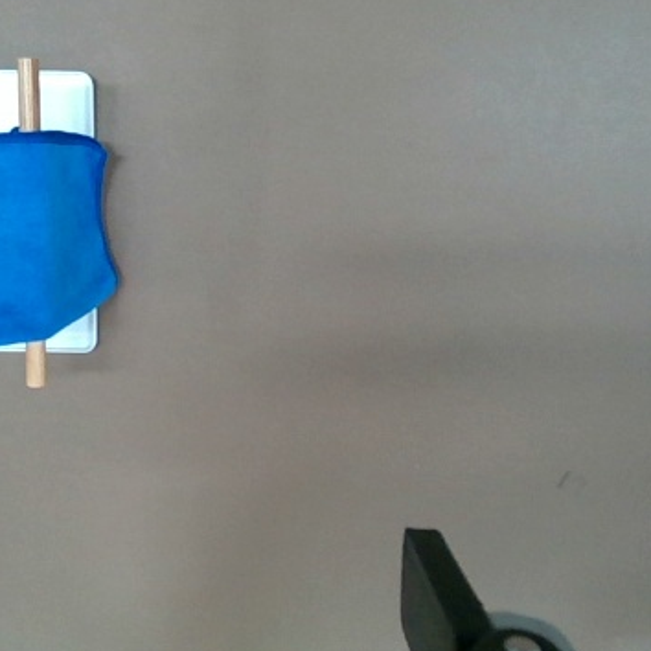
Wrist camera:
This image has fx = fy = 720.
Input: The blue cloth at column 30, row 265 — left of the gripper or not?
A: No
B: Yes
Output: B
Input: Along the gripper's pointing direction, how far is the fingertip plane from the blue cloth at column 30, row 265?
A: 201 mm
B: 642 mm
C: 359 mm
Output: C
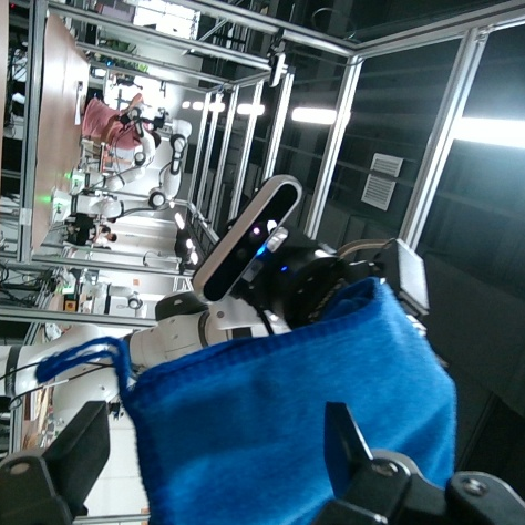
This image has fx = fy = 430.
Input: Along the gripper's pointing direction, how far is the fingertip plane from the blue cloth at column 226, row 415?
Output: 6 mm.
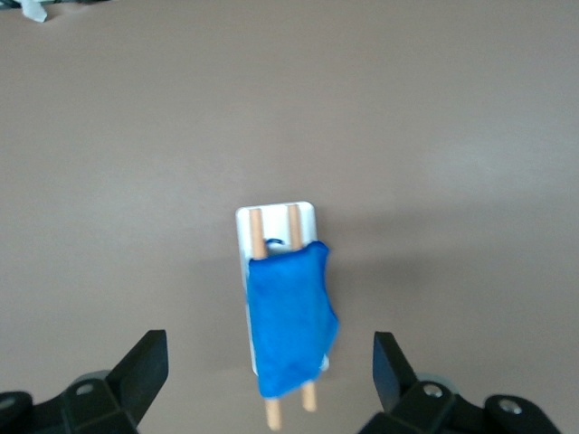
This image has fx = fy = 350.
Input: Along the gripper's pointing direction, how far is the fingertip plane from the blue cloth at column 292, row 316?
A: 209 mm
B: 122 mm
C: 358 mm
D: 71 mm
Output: A
